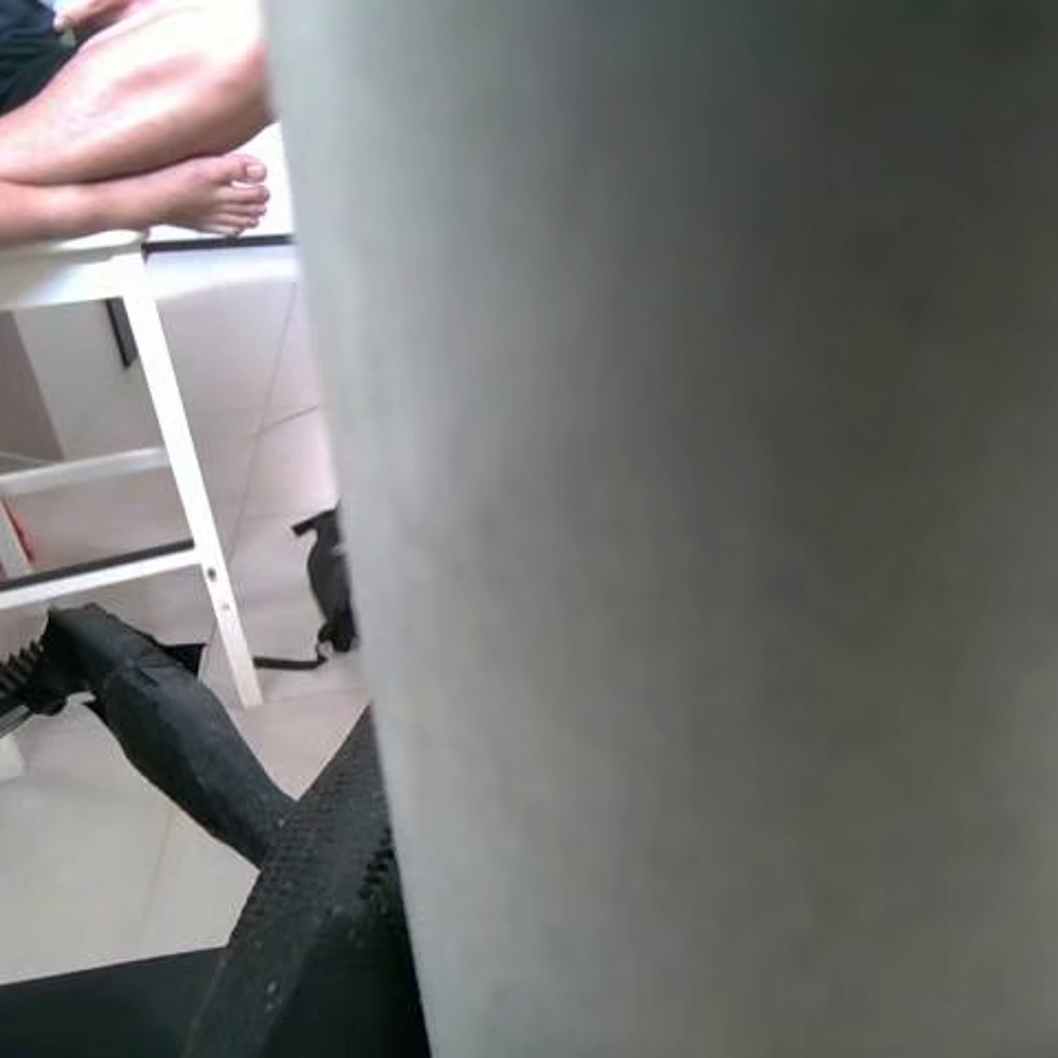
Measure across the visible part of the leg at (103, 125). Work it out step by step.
Actual size ≈ 12.6 cm
Endpoints: (84, 45), (115, 174)
Apparent size = √((115 − 84)² + (174 − 45)²) = 133 px
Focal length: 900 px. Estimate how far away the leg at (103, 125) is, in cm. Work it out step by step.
Depth = focal length × actual size ÷ apparent size = 900 × 12.6 ÷ 133 = 85.3 cm
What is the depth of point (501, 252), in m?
0.047
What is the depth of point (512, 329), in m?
0.048
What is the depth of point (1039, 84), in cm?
4.0
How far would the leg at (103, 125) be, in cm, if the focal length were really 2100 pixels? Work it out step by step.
Depth = focal length × actual size ÷ apparent size = 2100 × 12.6 ÷ 133 = 198.9 cm
